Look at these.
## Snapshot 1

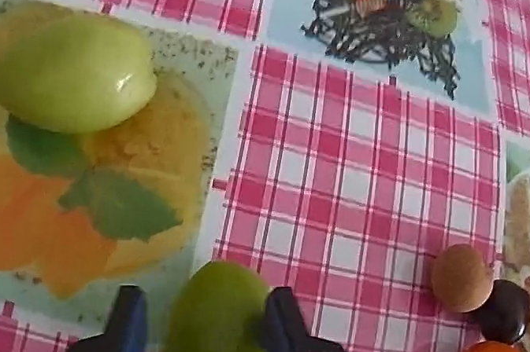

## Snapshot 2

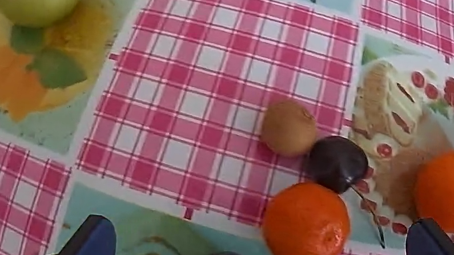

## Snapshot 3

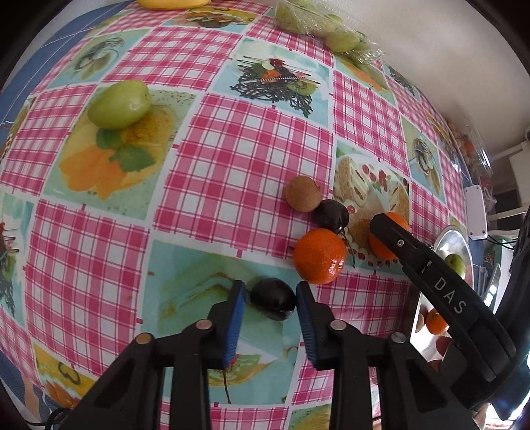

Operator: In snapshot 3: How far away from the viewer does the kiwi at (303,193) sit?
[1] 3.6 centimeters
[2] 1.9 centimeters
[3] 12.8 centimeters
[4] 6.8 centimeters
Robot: 3
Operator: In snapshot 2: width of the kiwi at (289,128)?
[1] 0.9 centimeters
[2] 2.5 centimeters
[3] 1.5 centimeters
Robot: 2
